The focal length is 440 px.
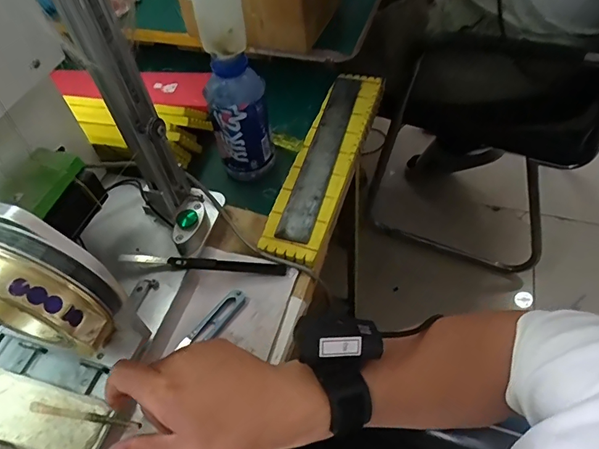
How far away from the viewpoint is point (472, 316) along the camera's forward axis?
16.23 inches

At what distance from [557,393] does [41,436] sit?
0.421 metres

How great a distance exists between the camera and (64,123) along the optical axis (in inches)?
19.58

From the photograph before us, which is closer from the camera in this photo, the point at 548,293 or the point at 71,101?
the point at 71,101

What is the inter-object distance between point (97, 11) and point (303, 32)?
0.915 feet

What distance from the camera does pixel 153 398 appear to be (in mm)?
330

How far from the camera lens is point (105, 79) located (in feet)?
1.265

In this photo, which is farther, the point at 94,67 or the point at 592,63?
the point at 592,63

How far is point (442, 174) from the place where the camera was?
52.34 inches

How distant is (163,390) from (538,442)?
262mm

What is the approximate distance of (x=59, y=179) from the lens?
413 mm

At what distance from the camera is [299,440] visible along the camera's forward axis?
34.3cm

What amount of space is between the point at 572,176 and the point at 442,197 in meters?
0.380

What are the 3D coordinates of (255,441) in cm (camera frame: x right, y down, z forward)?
(-3.3, 16.4, 33.2)

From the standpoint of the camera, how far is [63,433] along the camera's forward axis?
1.248 feet

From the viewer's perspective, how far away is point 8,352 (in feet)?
1.396

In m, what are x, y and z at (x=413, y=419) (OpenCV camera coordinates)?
(0.101, 0.173, 0.393)

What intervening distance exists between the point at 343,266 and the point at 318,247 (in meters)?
0.716

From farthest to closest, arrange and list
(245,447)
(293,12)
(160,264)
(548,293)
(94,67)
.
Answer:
(548,293), (293,12), (160,264), (94,67), (245,447)

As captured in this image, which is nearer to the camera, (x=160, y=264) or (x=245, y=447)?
(x=245, y=447)

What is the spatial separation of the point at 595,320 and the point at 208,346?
0.317 meters

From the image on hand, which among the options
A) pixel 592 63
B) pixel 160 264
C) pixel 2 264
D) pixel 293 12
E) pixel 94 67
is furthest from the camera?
pixel 592 63

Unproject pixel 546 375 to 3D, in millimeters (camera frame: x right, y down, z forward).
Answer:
(185, 113, 331)
